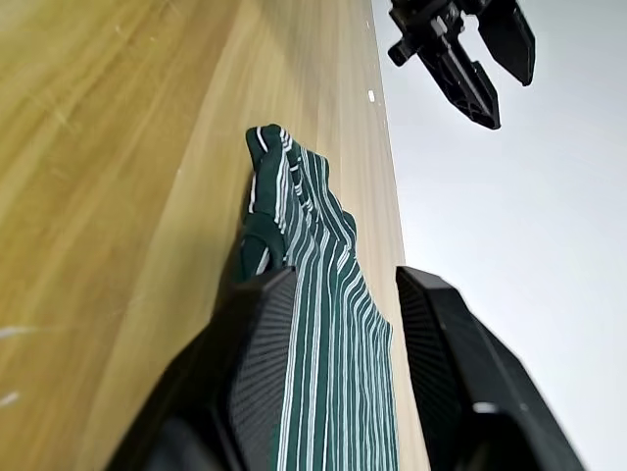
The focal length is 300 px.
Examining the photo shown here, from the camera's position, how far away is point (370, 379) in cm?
32.0

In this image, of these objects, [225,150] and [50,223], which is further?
[225,150]

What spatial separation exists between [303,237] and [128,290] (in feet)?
0.45

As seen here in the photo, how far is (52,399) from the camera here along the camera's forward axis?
10.3 cm

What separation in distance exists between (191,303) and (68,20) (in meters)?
0.14

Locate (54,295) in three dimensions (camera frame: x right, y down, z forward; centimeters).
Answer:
(-9.9, 1.5, 11.0)

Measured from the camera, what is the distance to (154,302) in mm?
133

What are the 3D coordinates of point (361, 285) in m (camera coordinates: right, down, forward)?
(0.046, 0.036, 0.343)

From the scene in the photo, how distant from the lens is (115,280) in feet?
0.41

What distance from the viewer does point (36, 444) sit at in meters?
0.10

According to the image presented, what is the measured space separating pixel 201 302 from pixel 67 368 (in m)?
0.06

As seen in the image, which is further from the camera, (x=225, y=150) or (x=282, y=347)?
(x=225, y=150)

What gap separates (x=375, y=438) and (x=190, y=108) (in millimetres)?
329

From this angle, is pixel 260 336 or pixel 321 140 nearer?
pixel 260 336

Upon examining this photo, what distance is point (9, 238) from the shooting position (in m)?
0.10

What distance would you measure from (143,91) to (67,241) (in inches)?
3.42

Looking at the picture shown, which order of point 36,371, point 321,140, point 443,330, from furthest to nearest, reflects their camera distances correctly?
1. point 321,140
2. point 36,371
3. point 443,330

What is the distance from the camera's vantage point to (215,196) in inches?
7.10

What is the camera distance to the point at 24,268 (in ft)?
0.34

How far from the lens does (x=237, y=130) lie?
0.710 feet

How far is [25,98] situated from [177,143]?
63 mm

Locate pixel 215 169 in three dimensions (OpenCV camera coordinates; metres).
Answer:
(-0.067, -0.053, 0.186)

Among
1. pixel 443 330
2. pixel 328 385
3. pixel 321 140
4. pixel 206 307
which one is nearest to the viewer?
pixel 443 330
